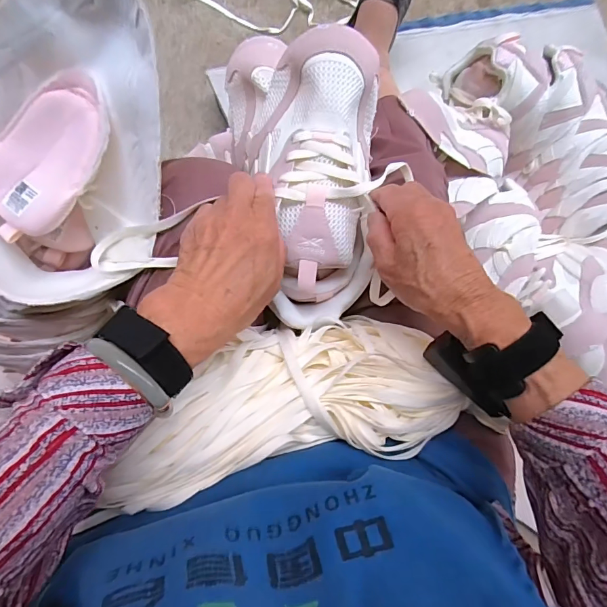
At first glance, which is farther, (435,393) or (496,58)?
(496,58)

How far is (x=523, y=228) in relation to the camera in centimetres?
55.7

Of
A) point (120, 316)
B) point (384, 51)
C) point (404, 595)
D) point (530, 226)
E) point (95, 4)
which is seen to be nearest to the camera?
point (404, 595)

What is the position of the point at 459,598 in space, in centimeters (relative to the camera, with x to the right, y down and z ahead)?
(7.4, 14.0, 19.2)

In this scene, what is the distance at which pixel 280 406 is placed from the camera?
1.018 feet

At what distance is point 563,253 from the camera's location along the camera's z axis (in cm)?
55.3

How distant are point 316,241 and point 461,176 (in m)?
0.34

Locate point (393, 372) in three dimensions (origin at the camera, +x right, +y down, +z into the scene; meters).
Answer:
(0.073, 0.056, 0.328)

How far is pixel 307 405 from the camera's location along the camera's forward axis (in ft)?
1.02

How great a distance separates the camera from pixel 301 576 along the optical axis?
0.685 feet

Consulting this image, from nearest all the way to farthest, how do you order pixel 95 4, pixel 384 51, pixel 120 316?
1. pixel 120 316
2. pixel 95 4
3. pixel 384 51

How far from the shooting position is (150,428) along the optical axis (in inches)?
11.53

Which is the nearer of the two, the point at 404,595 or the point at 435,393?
the point at 404,595

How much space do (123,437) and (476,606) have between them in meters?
0.20

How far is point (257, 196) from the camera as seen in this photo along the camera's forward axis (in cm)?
30.6

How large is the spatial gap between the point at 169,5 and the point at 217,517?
0.86 metres

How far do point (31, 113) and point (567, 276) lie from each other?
0.61 m

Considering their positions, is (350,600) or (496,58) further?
(496,58)

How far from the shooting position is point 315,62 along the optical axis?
321 millimetres

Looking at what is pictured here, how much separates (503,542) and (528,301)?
1.284 ft

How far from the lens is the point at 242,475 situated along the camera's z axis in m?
0.30

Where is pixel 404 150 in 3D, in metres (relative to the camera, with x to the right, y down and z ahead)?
(0.110, -0.168, 0.442)

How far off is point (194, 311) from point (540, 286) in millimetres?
482
